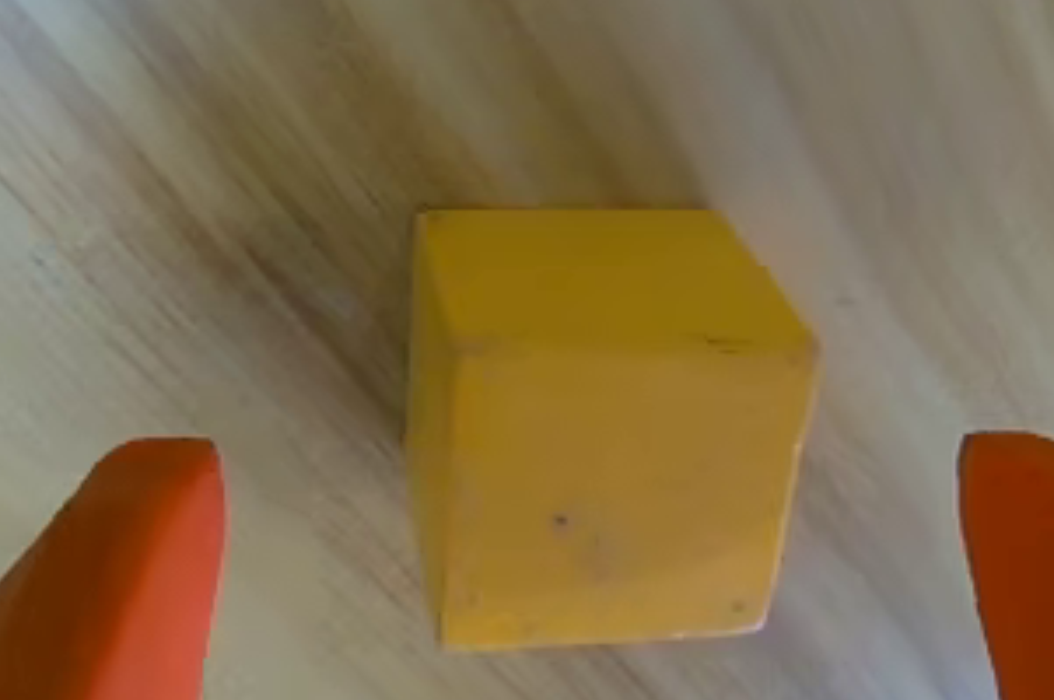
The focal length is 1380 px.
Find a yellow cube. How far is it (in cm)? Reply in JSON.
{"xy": [614, 376], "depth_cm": 14.5}
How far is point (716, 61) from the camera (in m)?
0.169
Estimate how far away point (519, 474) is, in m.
0.148
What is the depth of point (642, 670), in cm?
21.9
